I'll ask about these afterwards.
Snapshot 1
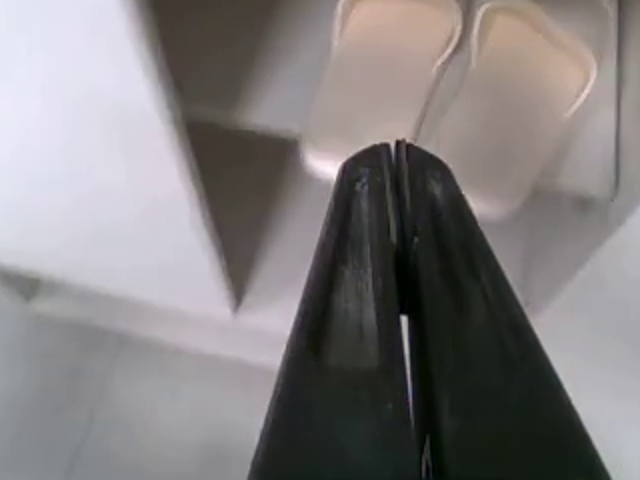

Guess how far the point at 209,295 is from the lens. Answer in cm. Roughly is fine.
64
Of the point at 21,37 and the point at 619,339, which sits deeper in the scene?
point at 619,339
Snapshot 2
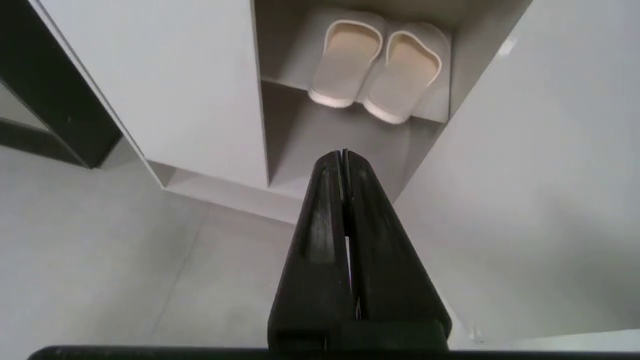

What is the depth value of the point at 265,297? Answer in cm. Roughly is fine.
70
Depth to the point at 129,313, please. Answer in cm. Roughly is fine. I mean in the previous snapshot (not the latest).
79
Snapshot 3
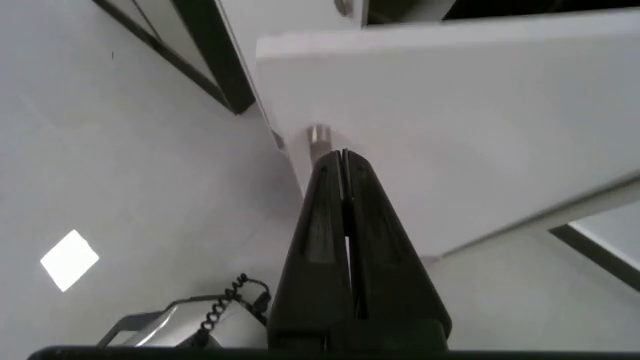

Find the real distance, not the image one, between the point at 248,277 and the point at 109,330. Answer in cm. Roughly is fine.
45
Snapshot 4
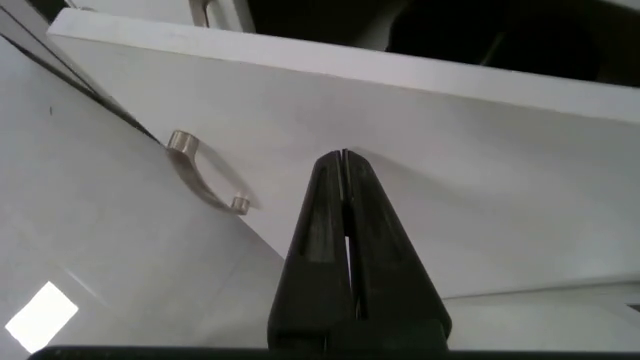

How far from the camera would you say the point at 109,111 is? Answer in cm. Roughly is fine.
117
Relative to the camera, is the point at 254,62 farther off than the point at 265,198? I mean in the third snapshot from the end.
no
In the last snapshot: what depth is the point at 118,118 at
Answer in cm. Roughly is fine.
116
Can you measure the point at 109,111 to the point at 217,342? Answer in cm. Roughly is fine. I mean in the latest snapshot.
89
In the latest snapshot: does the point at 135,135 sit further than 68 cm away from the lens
yes
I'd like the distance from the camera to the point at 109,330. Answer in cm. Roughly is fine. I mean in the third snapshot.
97
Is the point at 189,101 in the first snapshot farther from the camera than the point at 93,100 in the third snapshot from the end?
no
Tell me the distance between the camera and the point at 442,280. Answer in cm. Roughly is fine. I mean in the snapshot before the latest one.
94
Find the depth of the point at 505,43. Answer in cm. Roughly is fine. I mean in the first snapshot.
45
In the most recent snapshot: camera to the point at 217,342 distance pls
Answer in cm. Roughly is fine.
88
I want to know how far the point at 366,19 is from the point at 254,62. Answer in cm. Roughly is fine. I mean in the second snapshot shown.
22
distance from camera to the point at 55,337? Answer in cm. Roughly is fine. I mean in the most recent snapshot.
93
